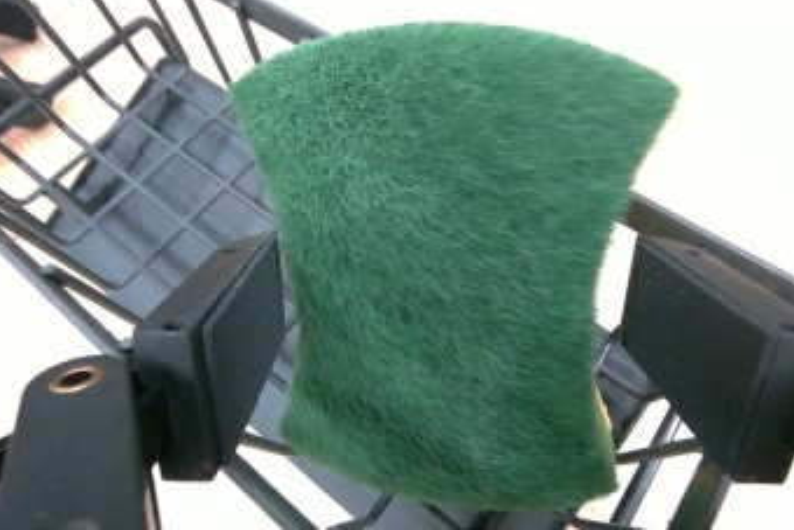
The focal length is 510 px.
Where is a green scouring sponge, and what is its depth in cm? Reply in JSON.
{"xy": [444, 260], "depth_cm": 9.3}
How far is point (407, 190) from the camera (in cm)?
9.4
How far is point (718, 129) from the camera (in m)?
0.242
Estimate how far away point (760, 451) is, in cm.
6.6
